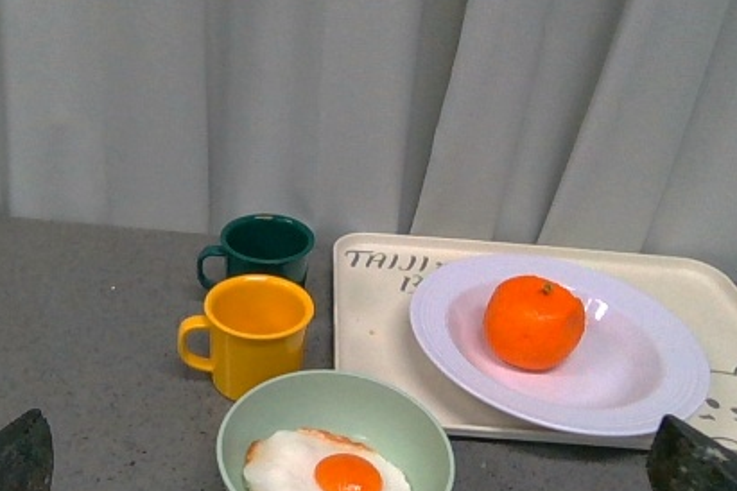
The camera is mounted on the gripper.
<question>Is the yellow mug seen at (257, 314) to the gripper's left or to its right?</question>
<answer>Left</answer>
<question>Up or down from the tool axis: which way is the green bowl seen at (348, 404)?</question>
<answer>Down</answer>
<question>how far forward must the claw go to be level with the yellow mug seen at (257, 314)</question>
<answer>38.7 cm</answer>
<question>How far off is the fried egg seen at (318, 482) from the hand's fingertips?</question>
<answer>33.7 cm</answer>
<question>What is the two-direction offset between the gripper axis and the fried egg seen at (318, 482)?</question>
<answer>1.4 cm right and 23.8 cm down</answer>
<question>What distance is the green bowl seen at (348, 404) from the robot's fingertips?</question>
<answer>36.9 cm</answer>
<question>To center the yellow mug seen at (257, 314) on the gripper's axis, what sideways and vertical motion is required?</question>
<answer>2.6 cm left and 20.9 cm down</answer>
